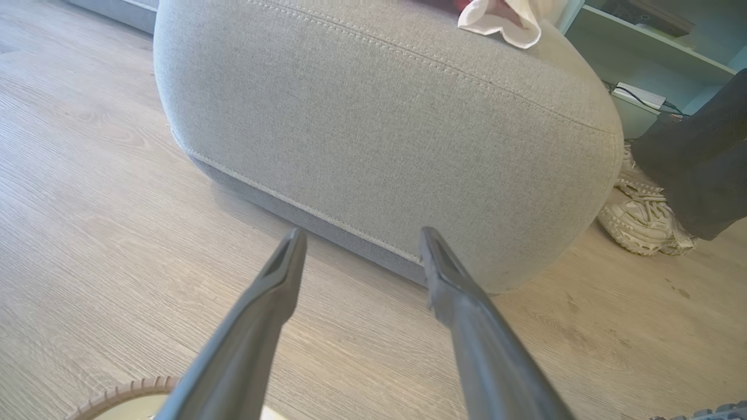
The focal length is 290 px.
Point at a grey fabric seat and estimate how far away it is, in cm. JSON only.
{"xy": [387, 126], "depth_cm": 29.1}
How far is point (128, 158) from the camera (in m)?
0.536
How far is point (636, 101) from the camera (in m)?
1.278
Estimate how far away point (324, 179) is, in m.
0.355
